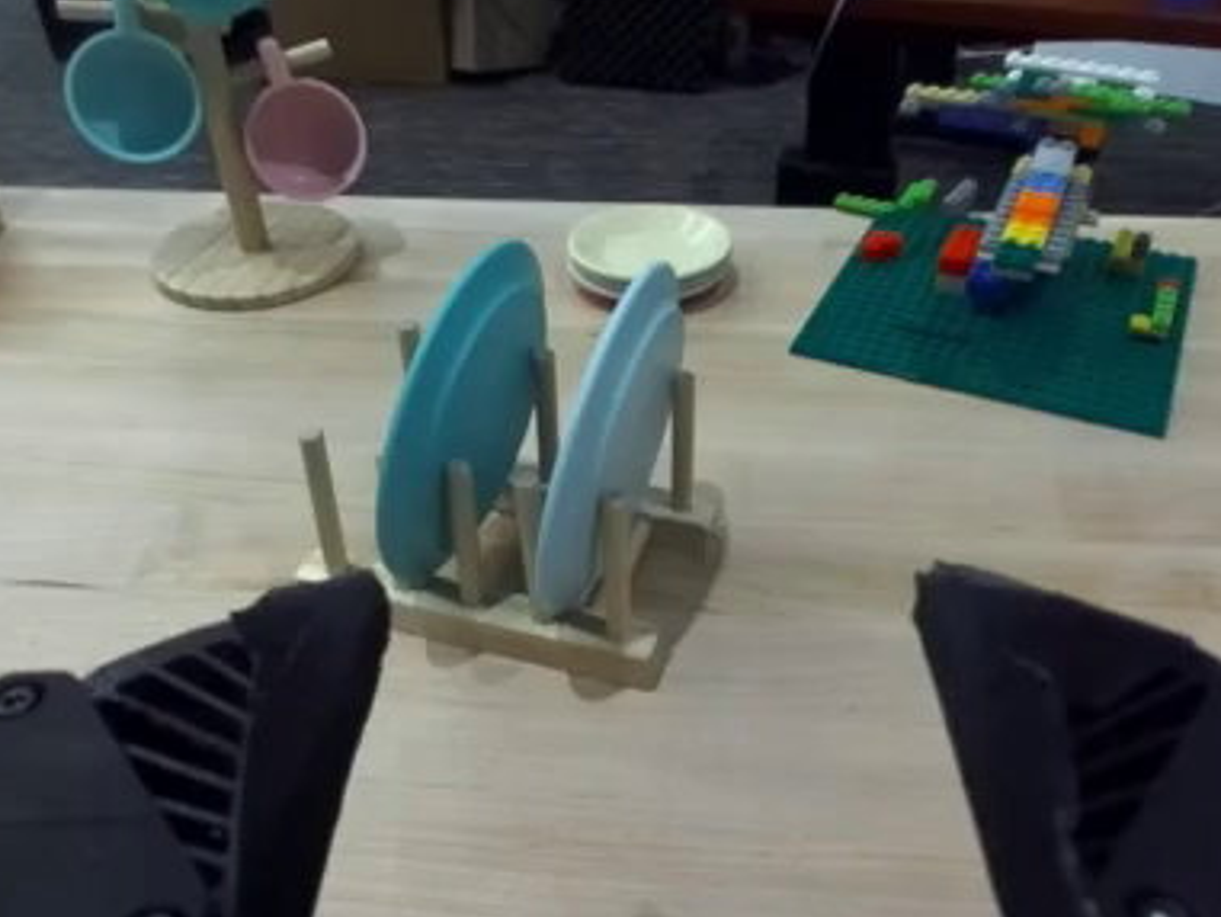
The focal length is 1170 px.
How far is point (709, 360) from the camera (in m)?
0.53
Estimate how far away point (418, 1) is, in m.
3.01
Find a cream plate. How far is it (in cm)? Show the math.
Pixel: (636, 235)
Edges: (568, 256), (726, 231)
Apparent size = √((726 − 568)² + (256 − 231)²) = 160 px
Real size ≈ 7.9 cm
Distance = focal length × real size / apparent size = 1170 × 7.9 / 160 = 57.8 cm
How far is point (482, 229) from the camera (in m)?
0.62
